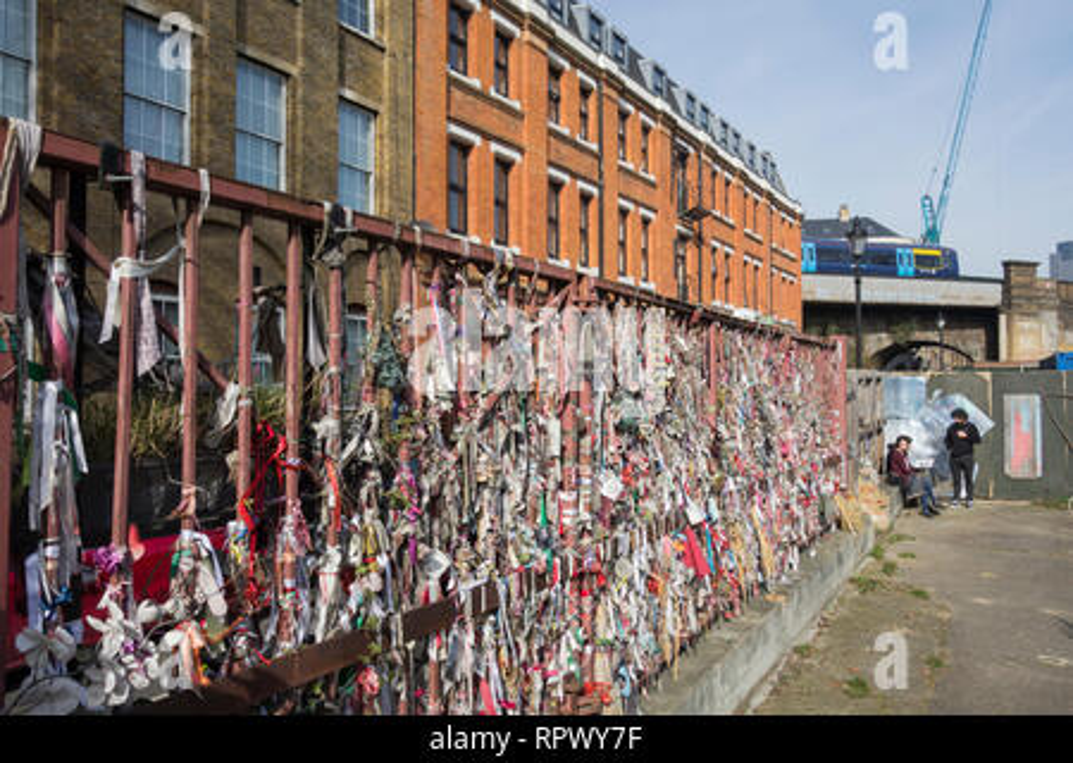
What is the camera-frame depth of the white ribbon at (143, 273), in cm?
186.7
